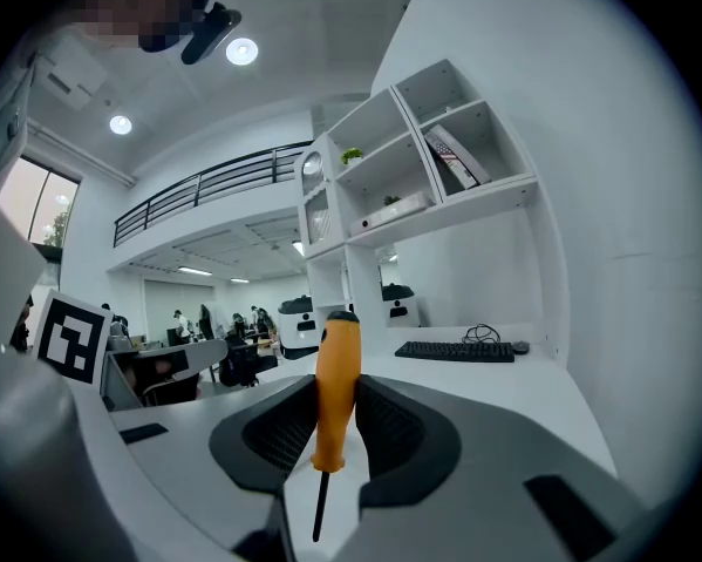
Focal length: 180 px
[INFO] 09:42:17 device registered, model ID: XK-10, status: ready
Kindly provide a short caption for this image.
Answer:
Gripper holding a tool at a white desk
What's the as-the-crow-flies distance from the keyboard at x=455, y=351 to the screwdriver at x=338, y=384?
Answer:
634 mm.
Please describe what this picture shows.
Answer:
A gripper holds a screwdriver with an orange handle above a white desk with shelving, in a bright room where people are visible in the background.
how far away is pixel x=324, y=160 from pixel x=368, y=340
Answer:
906 mm.
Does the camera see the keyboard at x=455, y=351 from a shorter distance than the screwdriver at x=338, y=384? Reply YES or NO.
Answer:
NO.
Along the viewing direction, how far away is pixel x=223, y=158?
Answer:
2594 mm.
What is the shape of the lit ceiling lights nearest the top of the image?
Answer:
Round
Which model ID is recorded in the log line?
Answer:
The recorded model ID is XK-10.
